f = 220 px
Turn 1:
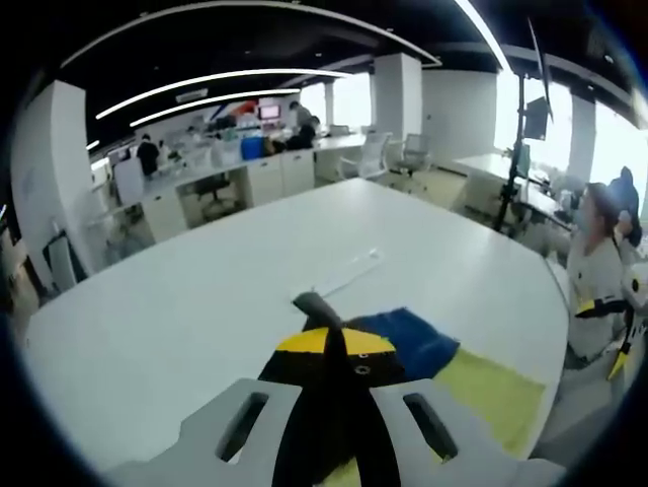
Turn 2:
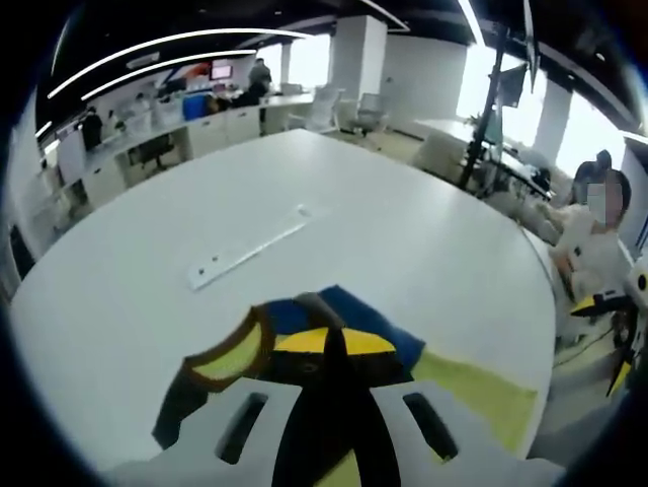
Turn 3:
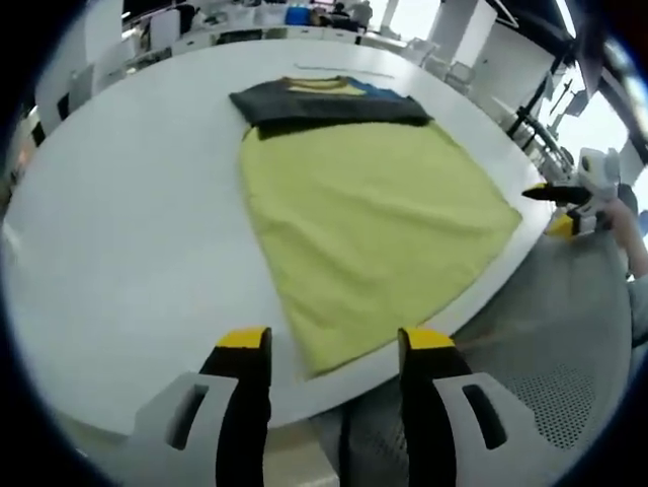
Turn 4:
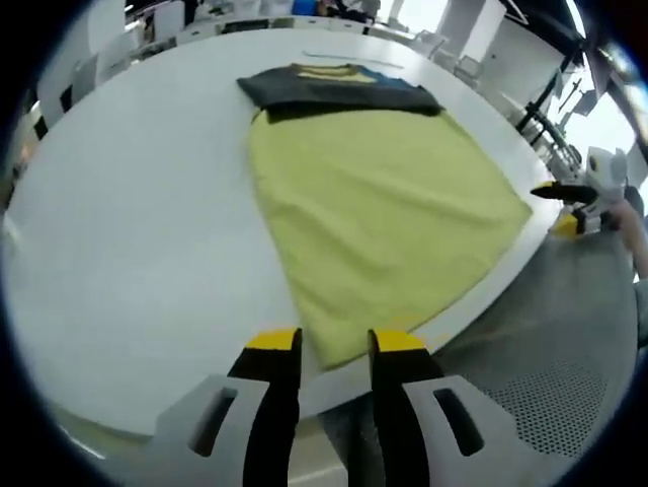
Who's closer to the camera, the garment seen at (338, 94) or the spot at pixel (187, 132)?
the spot at pixel (187, 132)

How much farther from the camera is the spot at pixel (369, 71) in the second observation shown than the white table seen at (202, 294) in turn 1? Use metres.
2.67 metres

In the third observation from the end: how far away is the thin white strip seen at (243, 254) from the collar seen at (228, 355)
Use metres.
~0.18 metres

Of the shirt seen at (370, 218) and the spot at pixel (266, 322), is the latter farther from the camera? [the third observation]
no

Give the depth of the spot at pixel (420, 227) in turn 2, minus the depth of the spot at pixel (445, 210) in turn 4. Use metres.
0.25 metres

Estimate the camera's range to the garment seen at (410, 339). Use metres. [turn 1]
~0.34 metres

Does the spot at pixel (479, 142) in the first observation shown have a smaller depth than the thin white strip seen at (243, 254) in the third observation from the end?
no

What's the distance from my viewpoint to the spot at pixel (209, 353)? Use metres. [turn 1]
~0.33 metres

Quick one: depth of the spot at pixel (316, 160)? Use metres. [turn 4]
~0.19 metres

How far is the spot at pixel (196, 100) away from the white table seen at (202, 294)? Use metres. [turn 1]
~7.18 metres

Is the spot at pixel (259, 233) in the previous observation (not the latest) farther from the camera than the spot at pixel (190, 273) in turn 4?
yes

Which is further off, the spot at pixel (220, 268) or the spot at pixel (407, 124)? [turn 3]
the spot at pixel (407, 124)

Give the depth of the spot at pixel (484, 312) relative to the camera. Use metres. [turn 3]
~0.17 metres

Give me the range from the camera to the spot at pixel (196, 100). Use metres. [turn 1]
~4.63 metres

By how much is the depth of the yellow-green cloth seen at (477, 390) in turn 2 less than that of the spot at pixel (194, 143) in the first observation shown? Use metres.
4.09 metres

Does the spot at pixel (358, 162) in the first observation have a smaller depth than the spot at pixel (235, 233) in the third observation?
no

